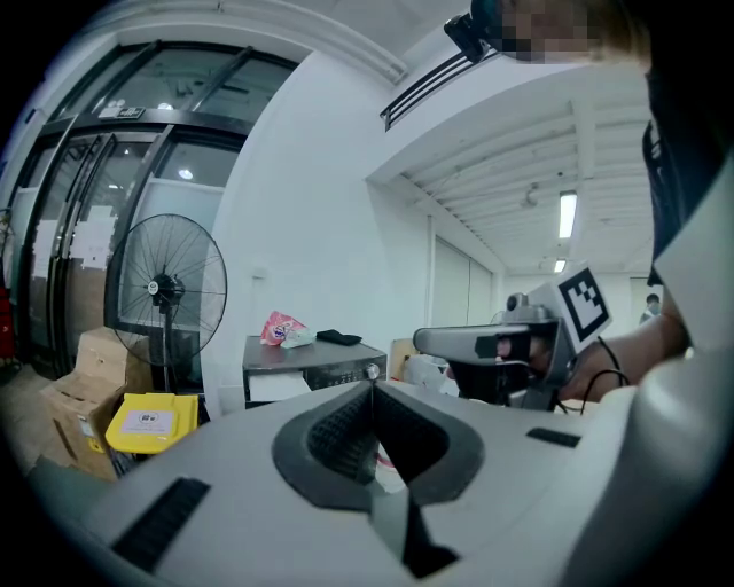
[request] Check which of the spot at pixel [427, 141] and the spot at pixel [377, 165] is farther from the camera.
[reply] The spot at pixel [377, 165]
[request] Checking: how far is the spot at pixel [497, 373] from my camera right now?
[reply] 135 mm
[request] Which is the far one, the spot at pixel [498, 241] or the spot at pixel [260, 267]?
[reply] The spot at pixel [498, 241]
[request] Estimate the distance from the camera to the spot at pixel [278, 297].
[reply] 1211 mm
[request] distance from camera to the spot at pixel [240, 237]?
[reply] 1038 mm
